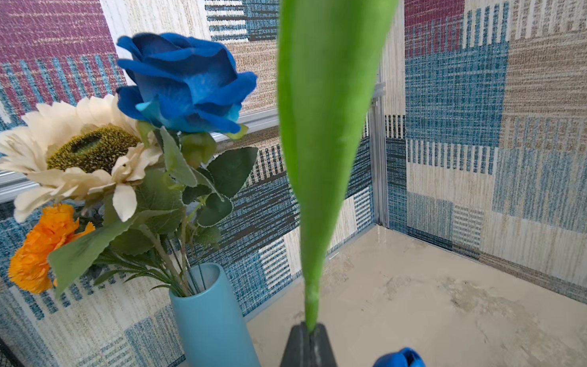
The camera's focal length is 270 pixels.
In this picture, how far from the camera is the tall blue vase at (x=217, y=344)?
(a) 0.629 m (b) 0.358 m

b

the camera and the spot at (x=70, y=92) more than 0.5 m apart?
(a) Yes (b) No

b

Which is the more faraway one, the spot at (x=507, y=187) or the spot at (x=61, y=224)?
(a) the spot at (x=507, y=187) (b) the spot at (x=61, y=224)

a

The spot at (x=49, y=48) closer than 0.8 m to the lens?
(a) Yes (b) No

a

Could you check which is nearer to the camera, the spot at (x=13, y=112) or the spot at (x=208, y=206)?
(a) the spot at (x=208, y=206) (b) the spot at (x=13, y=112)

a

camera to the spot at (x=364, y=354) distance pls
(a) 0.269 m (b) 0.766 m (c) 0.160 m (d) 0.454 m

d

